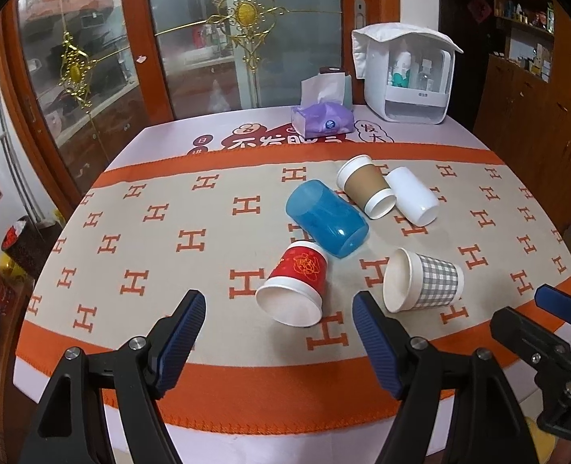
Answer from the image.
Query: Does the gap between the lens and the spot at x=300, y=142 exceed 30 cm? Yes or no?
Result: yes
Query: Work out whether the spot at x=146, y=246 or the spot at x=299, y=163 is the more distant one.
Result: spot at x=299, y=163
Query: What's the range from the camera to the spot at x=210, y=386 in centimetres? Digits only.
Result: 22.5
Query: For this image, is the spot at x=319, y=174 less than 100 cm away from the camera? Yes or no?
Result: yes
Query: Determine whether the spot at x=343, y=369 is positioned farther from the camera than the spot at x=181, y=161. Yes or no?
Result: no
